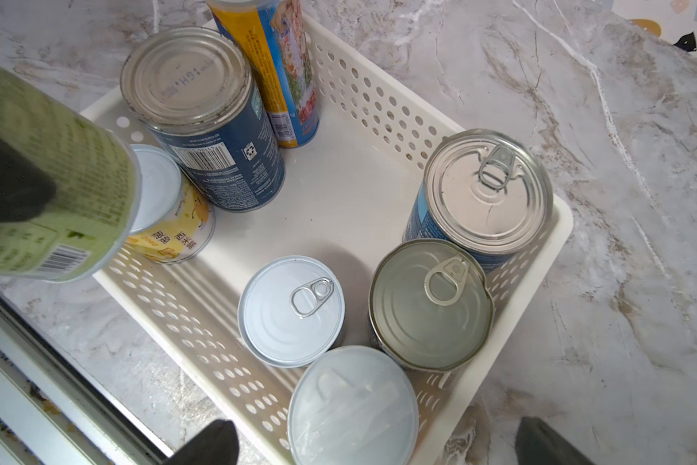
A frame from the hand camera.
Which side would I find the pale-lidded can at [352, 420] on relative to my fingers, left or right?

left

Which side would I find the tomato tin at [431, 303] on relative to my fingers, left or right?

right

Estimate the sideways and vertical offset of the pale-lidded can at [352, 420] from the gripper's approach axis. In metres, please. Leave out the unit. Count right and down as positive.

[-0.016, 0.062]

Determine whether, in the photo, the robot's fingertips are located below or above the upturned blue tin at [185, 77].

below

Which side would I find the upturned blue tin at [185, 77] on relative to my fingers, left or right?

left

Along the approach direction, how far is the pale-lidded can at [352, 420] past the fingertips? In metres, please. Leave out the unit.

0.052

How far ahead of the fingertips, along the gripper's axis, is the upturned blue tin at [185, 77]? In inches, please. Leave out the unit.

6.8

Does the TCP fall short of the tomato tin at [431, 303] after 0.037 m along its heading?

yes

